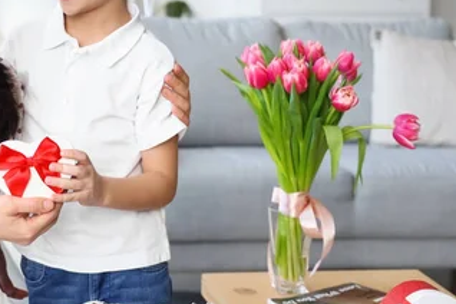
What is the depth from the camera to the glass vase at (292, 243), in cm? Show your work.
Edge pixels: (289, 216), (288, 295)
Actual size across the view ~ 16.1 cm
Apparent size = sqrt((289 - 288)**2 + (295 - 216)**2) = 79 px
Focal length ~ 1130 px
Depth = focal length * actual size / apparent size = 1130 * 16.1 / 79 = 230.3 cm
